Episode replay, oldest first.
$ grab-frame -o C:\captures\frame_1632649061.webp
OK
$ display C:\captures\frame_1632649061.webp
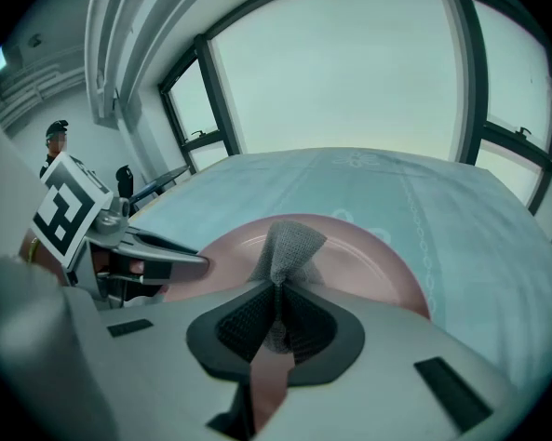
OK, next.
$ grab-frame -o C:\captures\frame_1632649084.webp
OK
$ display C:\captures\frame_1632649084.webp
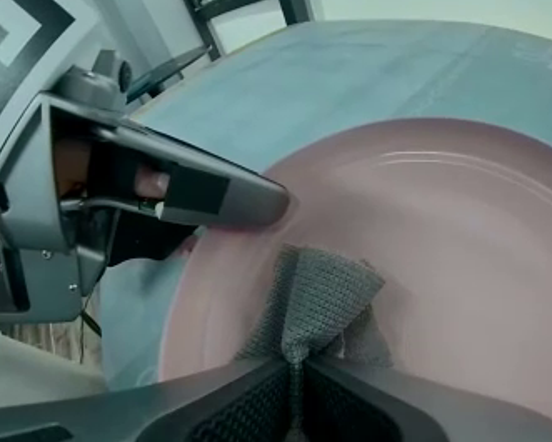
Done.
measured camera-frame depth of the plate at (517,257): 10.9 cm.
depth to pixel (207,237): 14.6 cm.
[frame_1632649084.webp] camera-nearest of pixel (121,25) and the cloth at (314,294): The cloth at (314,294).
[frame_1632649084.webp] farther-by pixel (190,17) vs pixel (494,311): 138.6 cm.
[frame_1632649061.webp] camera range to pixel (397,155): 36.2 cm.
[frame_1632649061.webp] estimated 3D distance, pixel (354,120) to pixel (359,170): 57.6 cm.
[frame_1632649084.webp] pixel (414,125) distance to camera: 14.9 cm.
